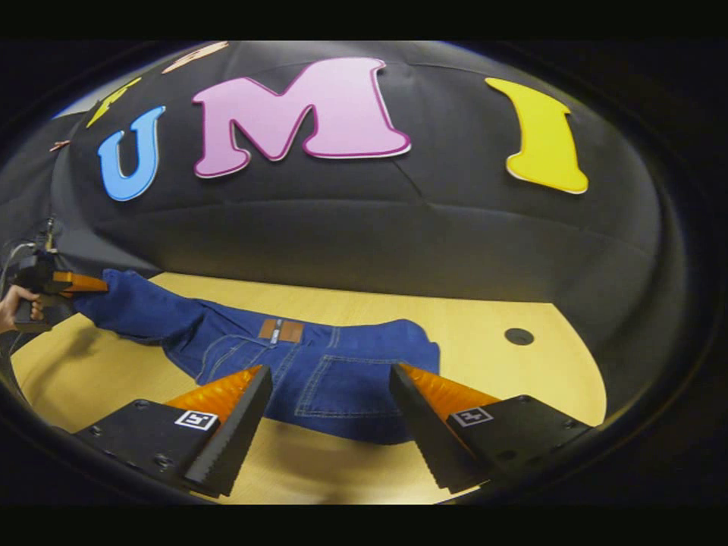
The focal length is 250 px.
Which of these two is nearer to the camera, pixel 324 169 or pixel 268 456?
pixel 268 456

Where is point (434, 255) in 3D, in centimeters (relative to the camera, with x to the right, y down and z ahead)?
(13.0, -3.6, 43.3)

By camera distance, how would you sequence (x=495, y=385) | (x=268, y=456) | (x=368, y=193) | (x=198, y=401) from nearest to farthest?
(x=198, y=401)
(x=268, y=456)
(x=495, y=385)
(x=368, y=193)

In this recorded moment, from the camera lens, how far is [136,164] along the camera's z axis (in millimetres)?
359

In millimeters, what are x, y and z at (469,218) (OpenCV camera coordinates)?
(180, -104, 374)

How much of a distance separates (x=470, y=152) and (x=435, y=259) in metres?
0.228

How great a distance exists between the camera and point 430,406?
96 mm

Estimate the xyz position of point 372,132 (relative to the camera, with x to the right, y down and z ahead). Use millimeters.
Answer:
(23, -250, 323)

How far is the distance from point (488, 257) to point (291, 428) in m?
0.432

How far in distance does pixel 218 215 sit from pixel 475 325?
0.576m

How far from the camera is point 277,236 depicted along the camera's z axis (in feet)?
1.500

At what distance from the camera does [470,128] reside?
0.290 metres

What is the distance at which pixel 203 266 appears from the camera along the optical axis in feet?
1.807

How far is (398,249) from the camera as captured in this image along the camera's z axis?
437 mm

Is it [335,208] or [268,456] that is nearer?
[268,456]

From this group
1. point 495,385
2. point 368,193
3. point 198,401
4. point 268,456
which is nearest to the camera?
point 198,401

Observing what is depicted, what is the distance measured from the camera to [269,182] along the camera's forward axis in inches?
15.23

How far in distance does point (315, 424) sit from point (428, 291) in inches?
14.24

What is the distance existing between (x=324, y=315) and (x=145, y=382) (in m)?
0.366

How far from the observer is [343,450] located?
184 mm

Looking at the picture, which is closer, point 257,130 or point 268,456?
point 268,456

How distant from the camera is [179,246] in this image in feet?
1.686

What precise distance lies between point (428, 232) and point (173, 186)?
568 millimetres
